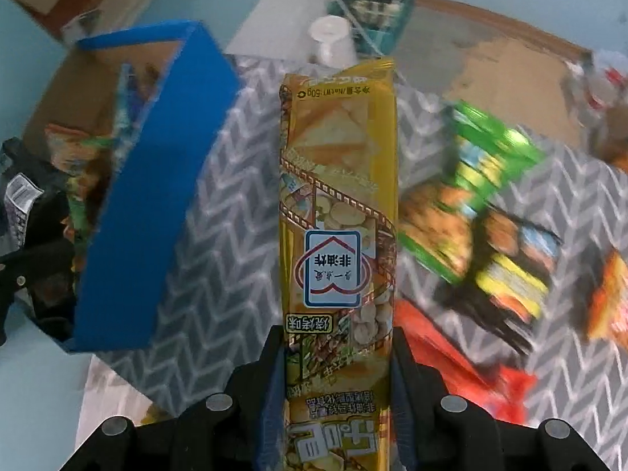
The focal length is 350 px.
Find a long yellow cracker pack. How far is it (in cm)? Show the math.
Pixel: (339, 166)
Edges: (284, 324), (391, 324)
Size in pixels = 391 - 284 = 107 px
Physical size: about 3.3 cm
Distance from the camera = focal length * physical size / size in pixels = 350 * 3.3 / 107 = 10.8 cm
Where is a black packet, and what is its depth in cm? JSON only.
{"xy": [504, 289], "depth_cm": 24.1}
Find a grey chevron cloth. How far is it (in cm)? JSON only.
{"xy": [608, 410], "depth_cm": 22.3}
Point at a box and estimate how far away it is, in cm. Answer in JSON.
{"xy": [130, 253], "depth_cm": 27.4}
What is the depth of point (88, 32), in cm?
39.7
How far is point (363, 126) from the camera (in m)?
0.11
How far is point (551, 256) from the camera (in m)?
0.25
